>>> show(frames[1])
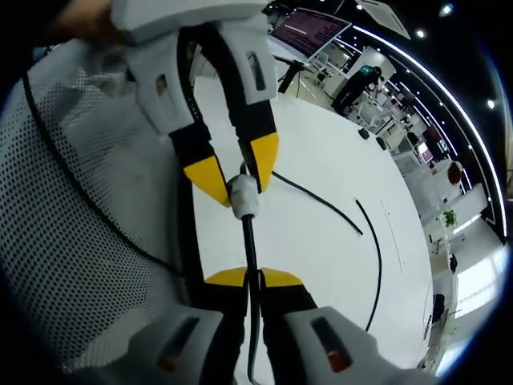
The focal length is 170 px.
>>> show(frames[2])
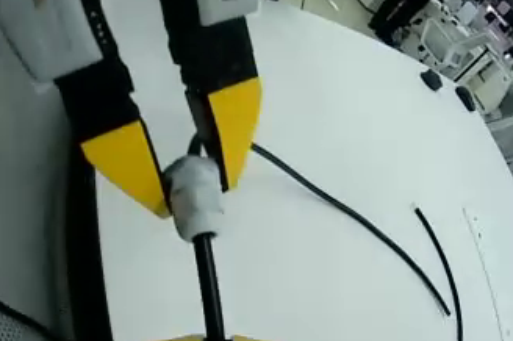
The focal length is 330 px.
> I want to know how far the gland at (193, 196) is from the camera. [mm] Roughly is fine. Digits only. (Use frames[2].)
113
